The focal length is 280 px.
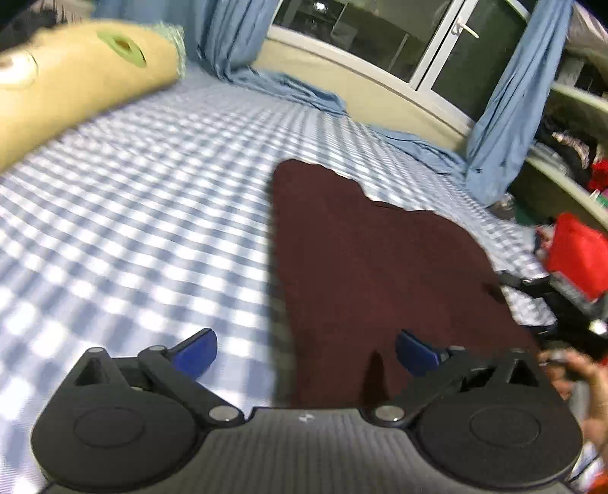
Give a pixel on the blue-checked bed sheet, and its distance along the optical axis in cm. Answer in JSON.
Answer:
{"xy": [133, 235], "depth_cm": 20.3}

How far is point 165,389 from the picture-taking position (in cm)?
6.8

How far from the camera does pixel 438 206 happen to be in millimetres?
650

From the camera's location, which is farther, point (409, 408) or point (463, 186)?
point (463, 186)

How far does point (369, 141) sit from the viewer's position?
89.8 cm

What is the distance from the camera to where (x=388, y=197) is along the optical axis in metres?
0.513

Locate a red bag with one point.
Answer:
[577, 251]

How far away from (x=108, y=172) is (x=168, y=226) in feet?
0.399

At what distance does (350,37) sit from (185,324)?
4.728 feet

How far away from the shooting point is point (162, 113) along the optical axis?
42.9 centimetres

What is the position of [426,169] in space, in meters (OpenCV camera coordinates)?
(0.472, -0.373, 1.006)

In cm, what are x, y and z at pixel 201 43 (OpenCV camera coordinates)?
(-44.2, -92.4, 85.3)

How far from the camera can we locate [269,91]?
0.931 m

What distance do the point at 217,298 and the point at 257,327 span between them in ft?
0.116

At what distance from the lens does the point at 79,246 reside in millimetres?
168

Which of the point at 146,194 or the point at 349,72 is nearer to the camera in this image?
the point at 146,194

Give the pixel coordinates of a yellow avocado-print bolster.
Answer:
(76, 83)

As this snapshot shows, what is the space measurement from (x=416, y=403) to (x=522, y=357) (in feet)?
0.171

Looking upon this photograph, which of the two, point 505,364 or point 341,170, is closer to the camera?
point 505,364

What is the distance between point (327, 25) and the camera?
38.56 inches

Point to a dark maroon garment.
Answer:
(365, 258)
